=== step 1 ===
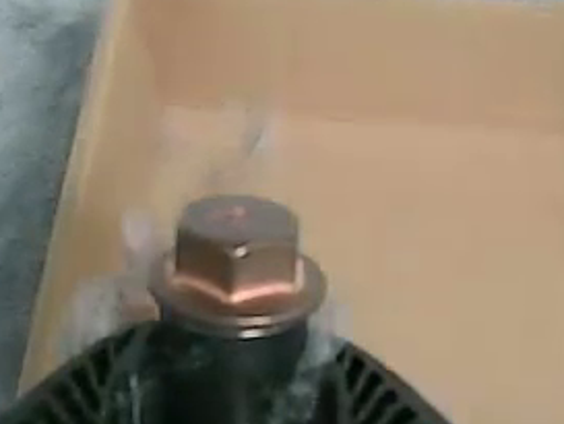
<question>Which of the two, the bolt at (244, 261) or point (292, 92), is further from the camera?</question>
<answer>Point (292, 92).</answer>
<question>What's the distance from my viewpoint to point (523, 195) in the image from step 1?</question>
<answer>Roughly 25.2 cm.</answer>
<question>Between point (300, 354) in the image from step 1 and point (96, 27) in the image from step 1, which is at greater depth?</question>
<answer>Point (96, 27) in the image from step 1.</answer>
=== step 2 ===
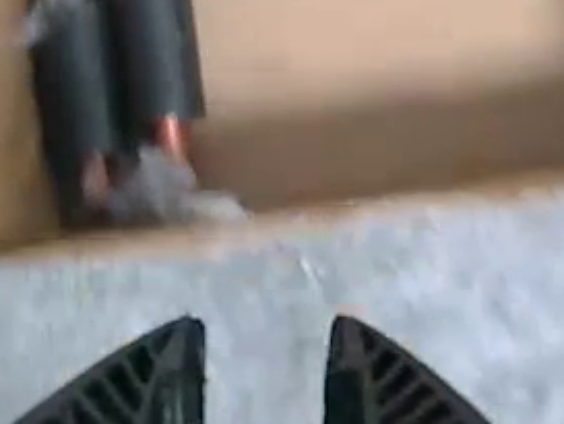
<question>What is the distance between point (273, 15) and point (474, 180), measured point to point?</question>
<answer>Roughly 6.0 cm.</answer>
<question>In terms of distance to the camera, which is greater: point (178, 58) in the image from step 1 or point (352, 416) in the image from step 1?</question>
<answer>Point (178, 58) in the image from step 1.</answer>
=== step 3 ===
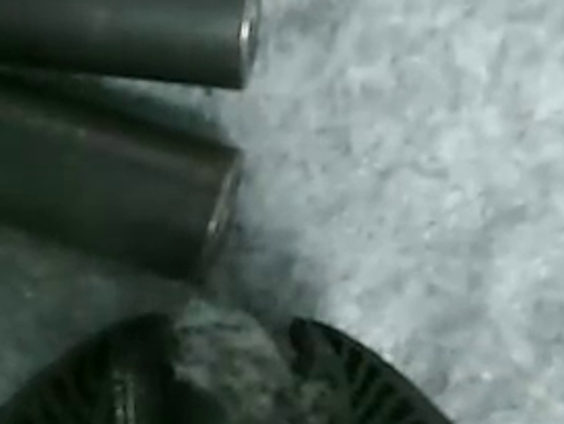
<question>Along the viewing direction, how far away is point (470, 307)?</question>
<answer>Roughly 11.8 cm.</answer>
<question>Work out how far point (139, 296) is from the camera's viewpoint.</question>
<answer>Roughly 11.9 cm.</answer>
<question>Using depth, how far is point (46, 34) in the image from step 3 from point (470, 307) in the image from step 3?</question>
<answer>Roughly 6.1 cm.</answer>
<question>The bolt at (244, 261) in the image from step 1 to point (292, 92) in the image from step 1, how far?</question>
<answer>Roughly 15.6 cm.</answer>
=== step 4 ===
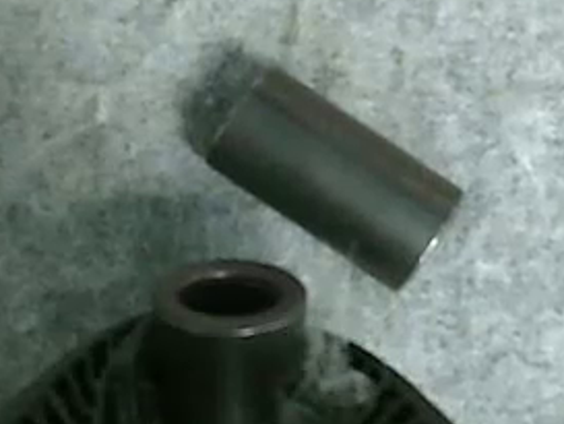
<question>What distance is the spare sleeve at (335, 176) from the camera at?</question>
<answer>Roughly 12.5 cm.</answer>
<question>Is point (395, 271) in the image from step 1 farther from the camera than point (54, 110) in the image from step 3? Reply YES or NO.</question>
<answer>YES.</answer>
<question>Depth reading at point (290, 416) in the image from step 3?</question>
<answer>Roughly 10.7 cm.</answer>
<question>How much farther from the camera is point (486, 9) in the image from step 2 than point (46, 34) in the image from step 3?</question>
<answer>10.7 cm.</answer>
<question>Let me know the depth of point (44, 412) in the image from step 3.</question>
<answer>Roughly 9.9 cm.</answer>
